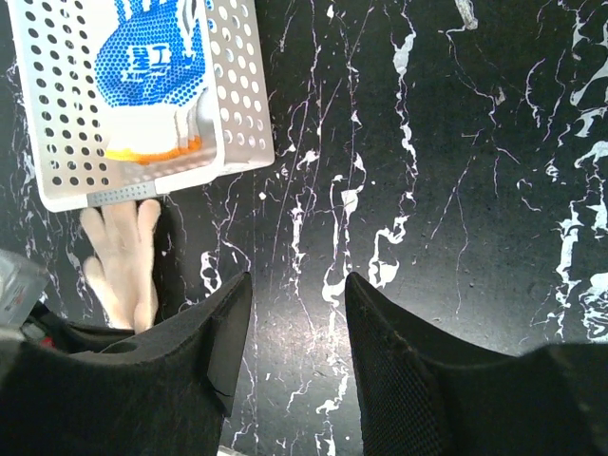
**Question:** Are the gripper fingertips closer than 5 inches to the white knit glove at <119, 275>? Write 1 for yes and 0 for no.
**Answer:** 0

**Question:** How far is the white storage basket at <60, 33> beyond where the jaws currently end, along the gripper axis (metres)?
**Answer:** Roughly 0.290 metres.

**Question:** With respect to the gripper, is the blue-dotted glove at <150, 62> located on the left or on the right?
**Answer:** Should be left.

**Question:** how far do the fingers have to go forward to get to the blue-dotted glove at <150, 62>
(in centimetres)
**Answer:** About 24.7 centimetres, forward only.

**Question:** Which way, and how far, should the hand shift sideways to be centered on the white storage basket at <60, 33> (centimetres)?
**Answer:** About 23.2 centimetres left, I think.

